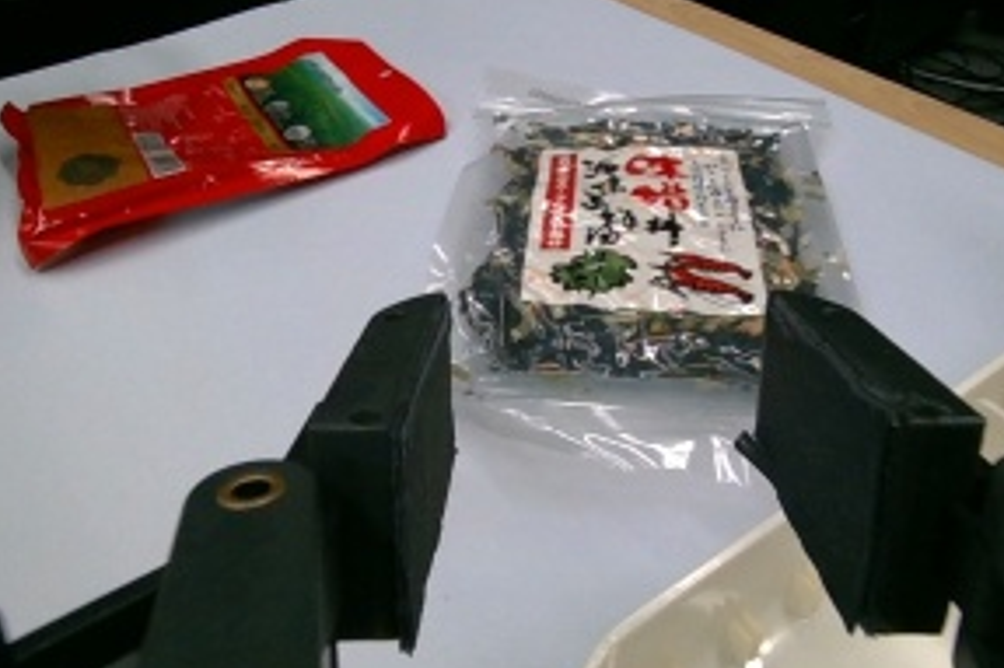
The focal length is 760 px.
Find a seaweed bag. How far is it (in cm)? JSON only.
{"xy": [152, 148], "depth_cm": 39.8}
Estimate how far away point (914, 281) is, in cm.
32.9
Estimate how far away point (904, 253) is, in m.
0.343
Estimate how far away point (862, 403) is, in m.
0.074
